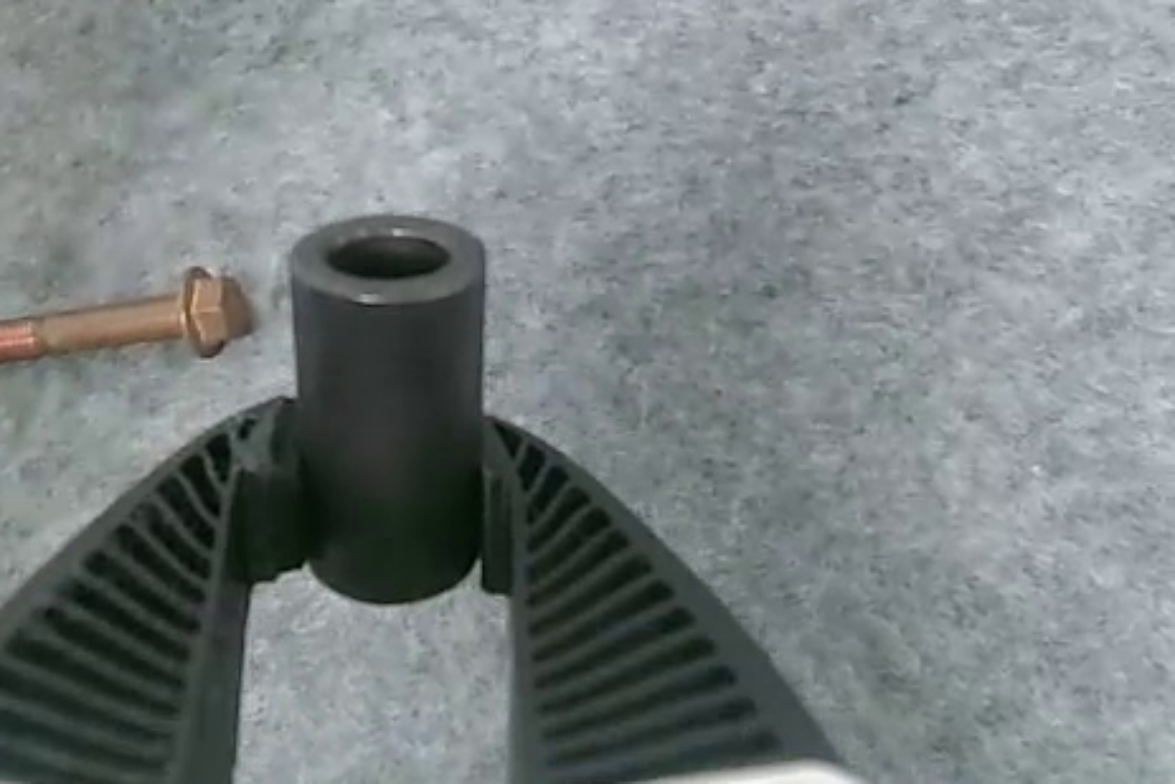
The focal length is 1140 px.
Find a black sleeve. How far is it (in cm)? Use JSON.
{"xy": [387, 409], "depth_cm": 11.2}
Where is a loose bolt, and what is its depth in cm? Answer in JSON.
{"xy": [92, 326], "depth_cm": 26.0}
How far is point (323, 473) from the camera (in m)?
0.12
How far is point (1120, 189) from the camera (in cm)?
24.3
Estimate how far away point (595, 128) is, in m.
0.27
